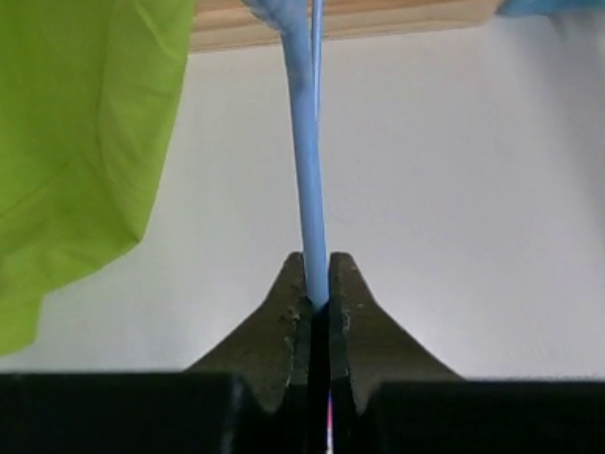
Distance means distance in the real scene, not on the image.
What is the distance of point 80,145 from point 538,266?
0.390 meters

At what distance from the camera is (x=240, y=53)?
1.699 feet

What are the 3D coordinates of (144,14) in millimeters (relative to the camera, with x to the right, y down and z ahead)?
(-65, -87, 248)

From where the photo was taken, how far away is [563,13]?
0.607 metres

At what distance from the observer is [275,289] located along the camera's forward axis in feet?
0.384

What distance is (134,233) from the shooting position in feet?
1.203

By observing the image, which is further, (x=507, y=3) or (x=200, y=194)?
(x=507, y=3)

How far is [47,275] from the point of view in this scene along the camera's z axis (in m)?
0.394

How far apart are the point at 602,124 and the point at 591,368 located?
0.784 ft

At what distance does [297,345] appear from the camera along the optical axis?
90mm

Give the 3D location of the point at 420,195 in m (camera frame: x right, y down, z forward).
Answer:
(0.102, -0.027, 0.525)

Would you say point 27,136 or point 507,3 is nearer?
point 27,136

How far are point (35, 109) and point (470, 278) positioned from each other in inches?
14.20

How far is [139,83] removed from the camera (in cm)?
28.1

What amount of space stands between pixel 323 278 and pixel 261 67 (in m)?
0.426

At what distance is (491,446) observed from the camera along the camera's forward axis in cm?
3.2
